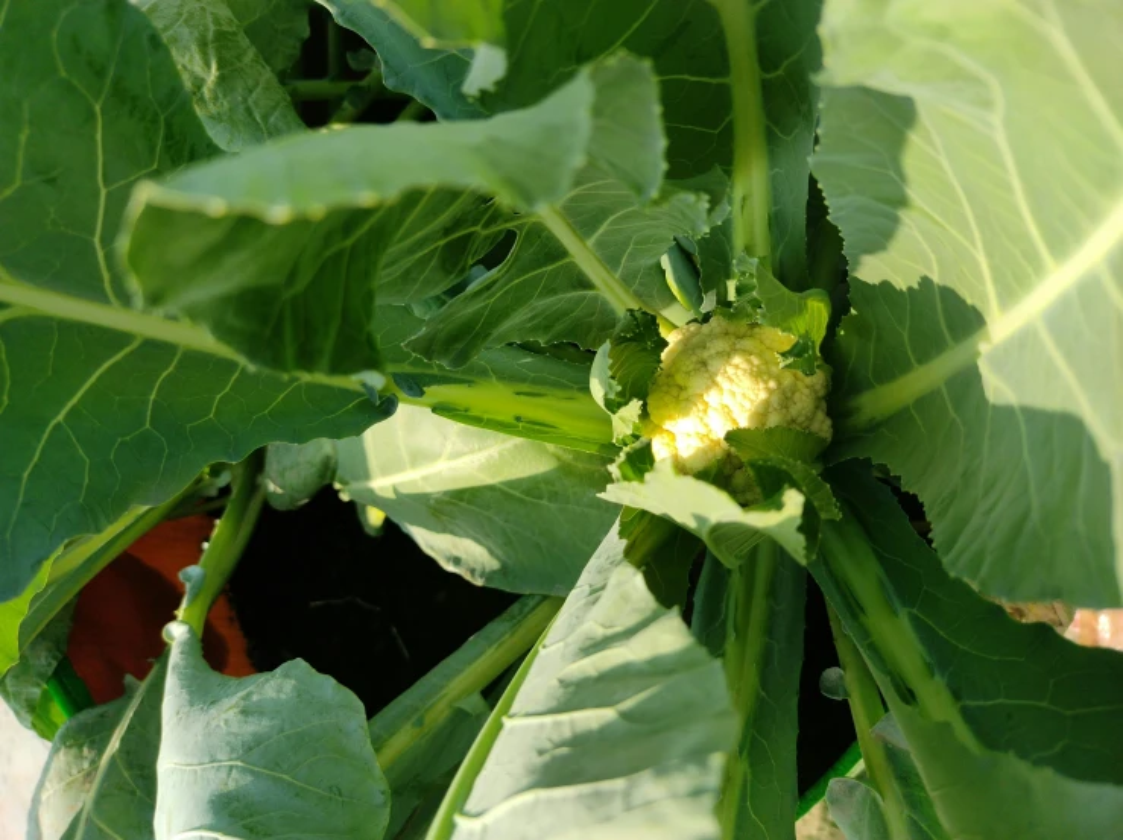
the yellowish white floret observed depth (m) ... 0.58
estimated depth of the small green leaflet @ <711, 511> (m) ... 0.49
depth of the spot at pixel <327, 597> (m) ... 0.83
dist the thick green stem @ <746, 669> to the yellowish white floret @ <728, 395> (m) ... 0.11
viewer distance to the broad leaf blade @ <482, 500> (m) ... 0.67
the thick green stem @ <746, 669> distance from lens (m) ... 0.59
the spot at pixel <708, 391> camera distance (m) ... 0.58
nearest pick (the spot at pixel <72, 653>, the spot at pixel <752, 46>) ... spot at pixel <752, 46>
